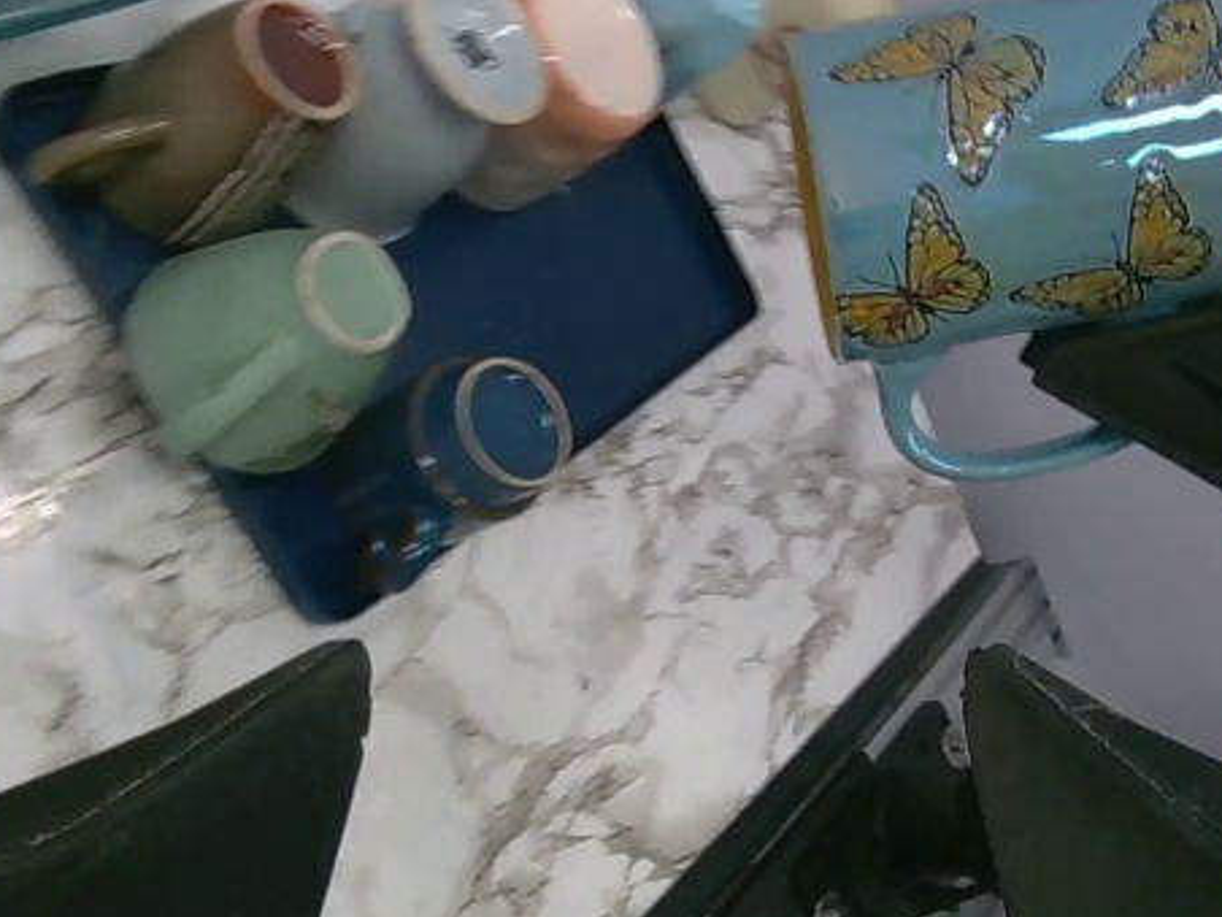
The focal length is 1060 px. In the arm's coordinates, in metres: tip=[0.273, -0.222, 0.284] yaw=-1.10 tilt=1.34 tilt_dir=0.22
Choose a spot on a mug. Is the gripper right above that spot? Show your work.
Mug: pixel (1063, 152)
Spot straight below the gripper: (46, 802)
Gap right in the picture ≈ 0.097 m
Gap up in the picture ≈ 0.131 m
Picture right, in the arm's axes = (cos(yaw), sin(yaw)) = (cos(-1.10), sin(-1.10)) = (0.454, -0.891)
Picture up, in the arm's axes = (-sin(yaw), cos(yaw)) = (0.891, 0.454)
Move = gap right × picture right + gap up × picture up = 0.097 × (0.454, -0.891) + 0.131 × (0.891, 0.454) = (0.161, -0.027) m
Target = tip + move = (0.273, -0.222) + (0.161, -0.027) = (0.434, -0.249) m
Distance to move = √(0.161² + (-0.027)²) = 0.163 m
Lined up (within 0.02 m)? 0.163 ≥ 0.02, so no
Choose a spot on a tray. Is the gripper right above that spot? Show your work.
Tray: pixel (606, 285)
Spot straight below the gripper: (46, 802)
Gap right in the picture ≈ 0.213 m
Gap up in the picture ≈ 0.286 m
Picture right, in the arm's axes = (cos(yaw), sin(yaw)) = (cos(-1.10), sin(-1.10)) = (0.454, -0.891)
Picture up, in the arm's axes = (-sin(yaw), cos(yaw)) = (0.891, 0.454)
Move = gap right × picture right + gap up × picture up = 0.213 × (0.454, -0.891) + 0.286 × (0.891, 0.454) = (0.352, -0.060) m
Target = tip + move = (0.273, -0.222) + (0.352, -0.060) = (0.625, -0.282) m
Distance to move = √(0.352² + (-0.060)²) = 0.357 m
Lined up (within 0.02 m)? 0.357 ≥ 0.02, so no
